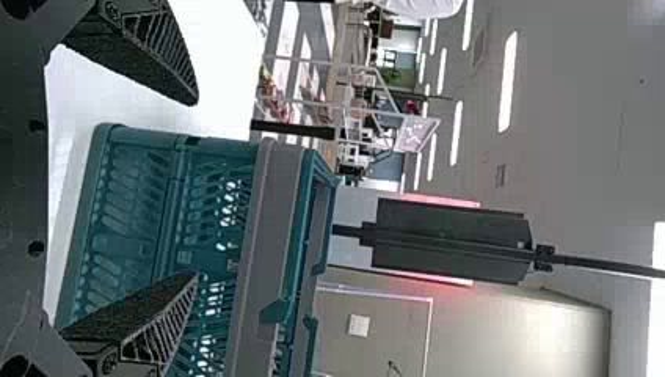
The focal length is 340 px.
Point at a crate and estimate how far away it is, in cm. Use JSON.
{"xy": [209, 206], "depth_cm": 36.0}
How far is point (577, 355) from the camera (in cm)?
209.9
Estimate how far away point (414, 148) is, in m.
2.492
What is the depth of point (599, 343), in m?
2.104
